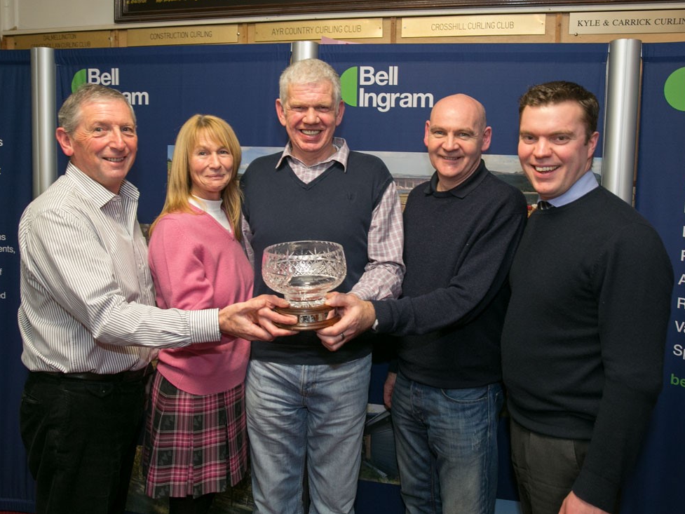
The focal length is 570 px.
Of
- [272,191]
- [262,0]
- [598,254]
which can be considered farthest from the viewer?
[262,0]

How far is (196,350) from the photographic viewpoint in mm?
2045

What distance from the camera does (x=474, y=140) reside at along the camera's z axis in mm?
1974

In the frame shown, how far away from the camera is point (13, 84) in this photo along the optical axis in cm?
282

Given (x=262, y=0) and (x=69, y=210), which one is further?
(x=262, y=0)

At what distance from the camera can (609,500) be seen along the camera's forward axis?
4.80 ft

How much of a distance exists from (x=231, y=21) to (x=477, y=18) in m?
1.48

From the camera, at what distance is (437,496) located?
2.14m

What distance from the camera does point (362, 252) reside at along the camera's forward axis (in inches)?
81.4

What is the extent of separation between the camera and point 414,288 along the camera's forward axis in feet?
6.71

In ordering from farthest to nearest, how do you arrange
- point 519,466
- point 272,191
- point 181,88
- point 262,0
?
1. point 262,0
2. point 181,88
3. point 272,191
4. point 519,466

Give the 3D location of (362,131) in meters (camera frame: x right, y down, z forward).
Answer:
(0.09, -0.55, 2.50)

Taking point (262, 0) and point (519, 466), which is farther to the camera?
point (262, 0)

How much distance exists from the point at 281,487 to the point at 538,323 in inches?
43.5

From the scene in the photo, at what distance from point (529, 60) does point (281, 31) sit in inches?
67.3

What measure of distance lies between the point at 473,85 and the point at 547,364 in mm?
1267

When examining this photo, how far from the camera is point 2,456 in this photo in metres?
2.95

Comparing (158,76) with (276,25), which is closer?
(158,76)

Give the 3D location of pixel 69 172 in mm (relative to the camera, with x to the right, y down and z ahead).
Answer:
(-921, -287, 1945)

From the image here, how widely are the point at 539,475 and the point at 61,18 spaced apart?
393 centimetres

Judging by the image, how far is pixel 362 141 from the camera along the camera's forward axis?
251cm

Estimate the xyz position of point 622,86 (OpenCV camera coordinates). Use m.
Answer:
(1.08, -0.66, 2.21)

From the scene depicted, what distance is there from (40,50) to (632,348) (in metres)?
2.75
